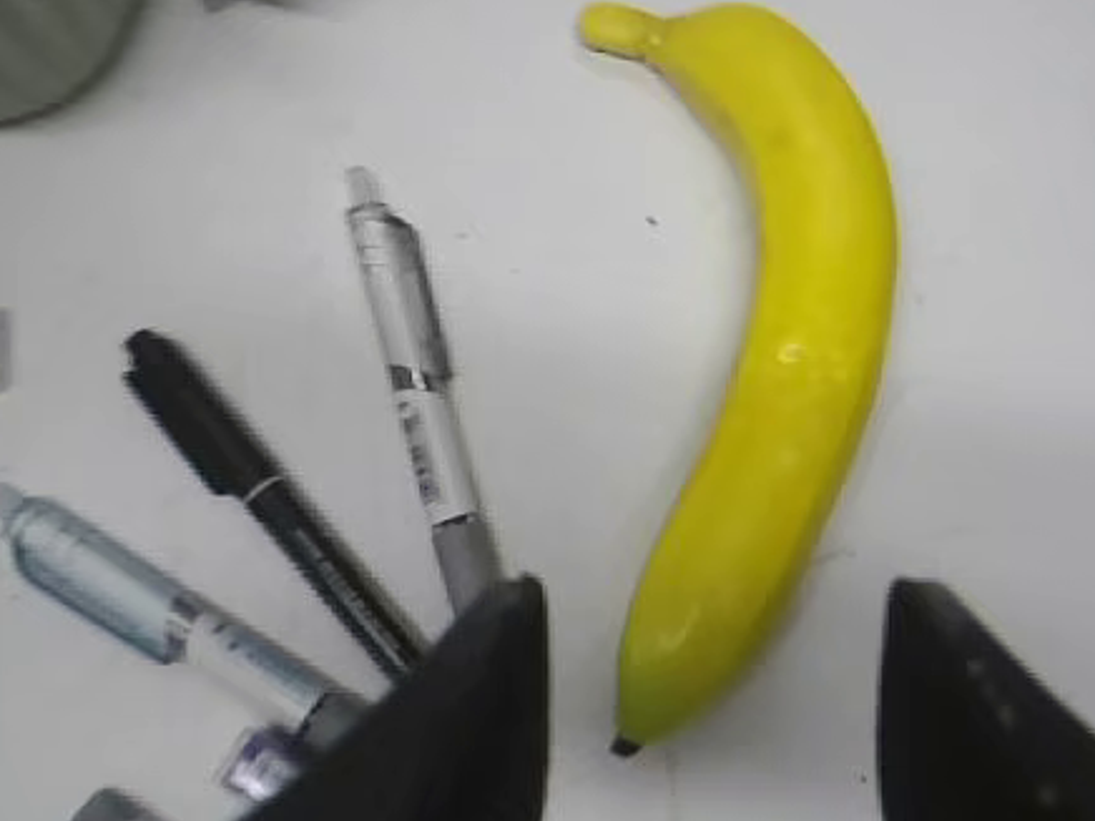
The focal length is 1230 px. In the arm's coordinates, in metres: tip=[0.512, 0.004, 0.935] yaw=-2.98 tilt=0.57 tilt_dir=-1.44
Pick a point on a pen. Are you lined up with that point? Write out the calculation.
Pen: pixel (179, 397)
Going straight down, the gripper lands at: (687, 645)
Offset right in the image ≈ -0.119 m
Offset up in the image ≈ 0.055 m
Image right, in the arm's axes = (cos(yaw), sin(yaw)) = (cos(-2.98), sin(-2.98)) = (-0.987, -0.161)
Image up, in the arm's axes = (-sin(yaw), cos(yaw)) = (0.161, -0.987)
Move = offset right * image right + offset up * image up = -0.119 * (-0.987, -0.161) + 0.055 * (0.161, -0.987) = (0.126, -0.035) m
Goal = tip + move = (0.512, 0.004) + (0.126, -0.035) = (0.638, -0.031) m
Length of the move = sqrt(0.126^2 + (-0.035)^2) = 0.131 m
Lined up (within 0.02 m)? 0.131 >= 0.02, so no
